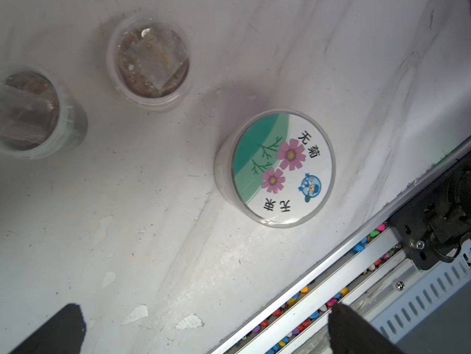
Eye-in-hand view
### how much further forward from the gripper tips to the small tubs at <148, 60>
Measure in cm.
Approximately 15.6 centimetres.

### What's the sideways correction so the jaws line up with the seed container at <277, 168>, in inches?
Roughly 2.0 inches to the right.

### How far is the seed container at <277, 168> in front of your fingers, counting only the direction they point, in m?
Looks like 0.106 metres.

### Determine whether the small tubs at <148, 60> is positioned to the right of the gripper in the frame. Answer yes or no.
no

